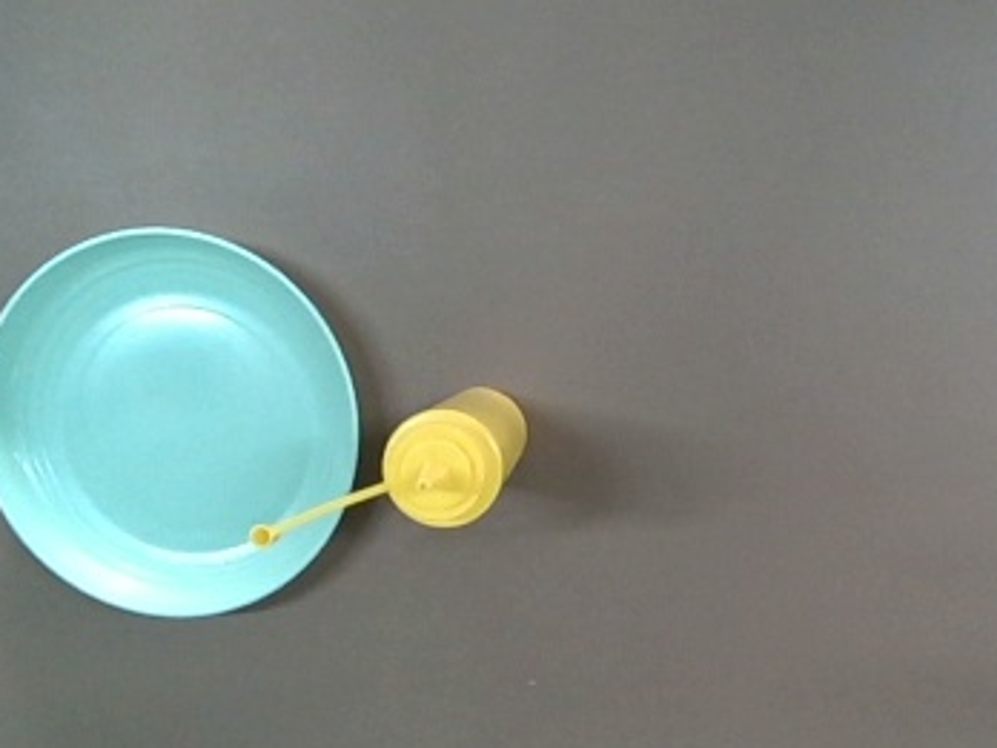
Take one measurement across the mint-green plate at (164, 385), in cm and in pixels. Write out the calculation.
Real size ≈ 19.9 cm
Opposite edges: (166, 227), (166, 614)
Size in the image = 614 - 227 = 387 px
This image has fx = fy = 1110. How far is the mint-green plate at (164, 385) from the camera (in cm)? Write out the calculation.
Depth = focal length * real size / size in the image = 1110 * 19.9 / 387 = 57.1 cm
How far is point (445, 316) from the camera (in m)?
0.574
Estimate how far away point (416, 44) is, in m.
0.556
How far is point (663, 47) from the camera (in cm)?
55.3
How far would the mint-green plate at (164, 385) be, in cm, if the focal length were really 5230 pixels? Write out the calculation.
Depth = focal length * real size / size in the image = 5230 * 19.9 / 387 = 268.9 cm
